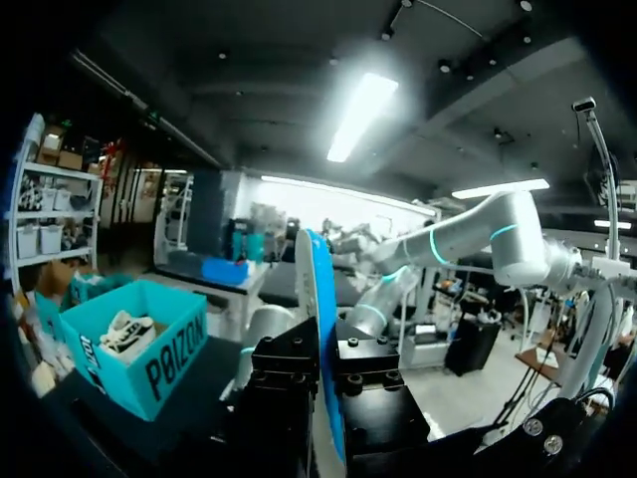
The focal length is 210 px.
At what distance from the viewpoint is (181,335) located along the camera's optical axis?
15.31 inches

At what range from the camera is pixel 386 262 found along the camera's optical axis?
562mm

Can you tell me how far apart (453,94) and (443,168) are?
6.898 ft

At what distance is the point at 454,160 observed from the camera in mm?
2793

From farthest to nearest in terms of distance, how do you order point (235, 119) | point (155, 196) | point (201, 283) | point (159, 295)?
point (155, 196) → point (235, 119) → point (201, 283) → point (159, 295)

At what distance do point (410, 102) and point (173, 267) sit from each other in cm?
286.9

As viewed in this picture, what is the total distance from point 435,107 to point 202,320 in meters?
2.64

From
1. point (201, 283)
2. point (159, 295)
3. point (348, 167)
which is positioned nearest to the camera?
point (159, 295)

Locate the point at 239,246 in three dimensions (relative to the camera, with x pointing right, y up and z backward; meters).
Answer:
(-0.753, -0.015, -1.756)

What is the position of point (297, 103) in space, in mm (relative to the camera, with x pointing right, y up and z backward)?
(-368, 1891, -2336)

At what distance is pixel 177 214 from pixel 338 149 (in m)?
3.19

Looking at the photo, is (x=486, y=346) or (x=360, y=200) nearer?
(x=486, y=346)

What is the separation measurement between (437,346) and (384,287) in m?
1.58

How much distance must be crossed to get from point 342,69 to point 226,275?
2173 millimetres

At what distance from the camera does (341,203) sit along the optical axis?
16.649ft

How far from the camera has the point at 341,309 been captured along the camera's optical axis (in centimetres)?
122.9

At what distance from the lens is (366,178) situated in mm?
4691

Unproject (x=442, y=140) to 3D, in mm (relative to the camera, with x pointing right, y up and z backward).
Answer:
(1676, 1478, -2391)

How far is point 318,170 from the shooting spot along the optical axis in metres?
4.79

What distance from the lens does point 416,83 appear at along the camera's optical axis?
1.55m

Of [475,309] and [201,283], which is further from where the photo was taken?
[475,309]

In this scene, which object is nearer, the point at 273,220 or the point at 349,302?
the point at 349,302

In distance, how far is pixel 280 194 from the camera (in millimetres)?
4919
